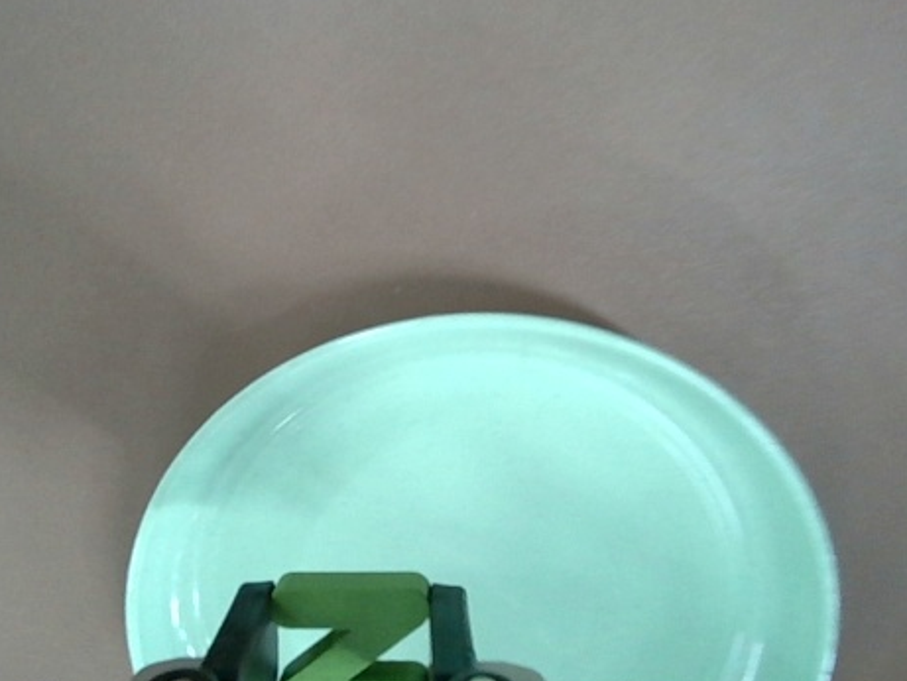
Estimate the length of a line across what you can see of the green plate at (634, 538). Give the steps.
True size ~ 17.7 cm
Opposite edges: (174, 462), (835, 578)
Size in the image = sqrt((835 - 174)**2 + (578 - 462)**2) = 671 px
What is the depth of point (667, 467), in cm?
21.8
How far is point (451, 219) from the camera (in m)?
0.202
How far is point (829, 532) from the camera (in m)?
0.228
